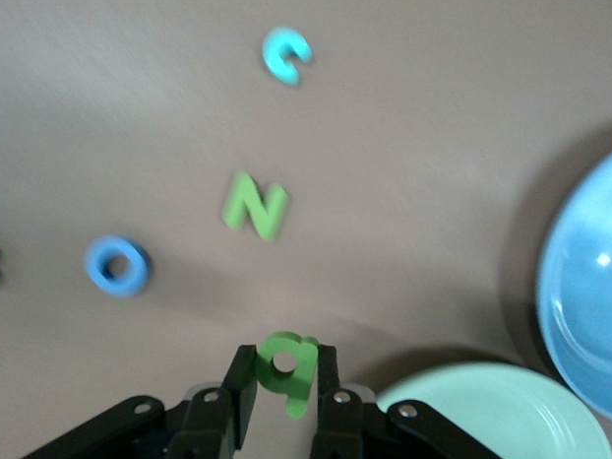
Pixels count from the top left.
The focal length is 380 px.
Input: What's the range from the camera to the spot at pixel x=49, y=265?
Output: It's roughly 22.8 centimetres from the lens.
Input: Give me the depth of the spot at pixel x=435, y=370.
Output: It's about 25.2 centimetres away.
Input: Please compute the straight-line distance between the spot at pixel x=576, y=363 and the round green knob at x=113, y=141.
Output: This image doesn't seem to have a round green knob in it.
